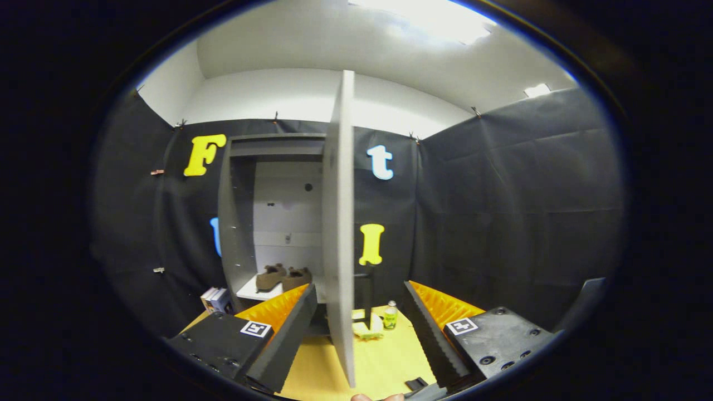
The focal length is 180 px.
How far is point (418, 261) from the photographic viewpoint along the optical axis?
1180mm

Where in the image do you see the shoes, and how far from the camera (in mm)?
(279,273), 626 mm

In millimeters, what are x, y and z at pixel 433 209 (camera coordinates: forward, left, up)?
(1128, -470, -10)

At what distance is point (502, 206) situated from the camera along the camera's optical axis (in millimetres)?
671

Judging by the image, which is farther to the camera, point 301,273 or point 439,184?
point 439,184

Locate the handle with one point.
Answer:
[370, 292]

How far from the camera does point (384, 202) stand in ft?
3.878

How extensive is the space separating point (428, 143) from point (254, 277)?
1.386 meters

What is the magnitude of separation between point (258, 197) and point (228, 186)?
0.780 ft

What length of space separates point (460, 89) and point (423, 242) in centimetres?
183.6

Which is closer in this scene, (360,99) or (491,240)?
(491,240)

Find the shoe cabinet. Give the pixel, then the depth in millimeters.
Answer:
(240, 222), 573 millimeters

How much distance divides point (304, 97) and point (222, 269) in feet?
4.411

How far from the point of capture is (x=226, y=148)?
452 mm

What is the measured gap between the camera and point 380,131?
121.9cm

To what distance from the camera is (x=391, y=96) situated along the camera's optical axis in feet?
4.268

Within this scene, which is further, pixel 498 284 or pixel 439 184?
pixel 439 184

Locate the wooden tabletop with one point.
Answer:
[385, 361]

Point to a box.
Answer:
(216,300)

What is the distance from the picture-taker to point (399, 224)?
1210 millimetres

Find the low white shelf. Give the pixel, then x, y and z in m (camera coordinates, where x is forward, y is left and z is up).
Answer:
(248,291), at (0.485, 0.395, -0.334)

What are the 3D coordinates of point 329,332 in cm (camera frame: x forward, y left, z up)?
(51.4, 11.6, -52.5)

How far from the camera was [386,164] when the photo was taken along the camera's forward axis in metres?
1.205
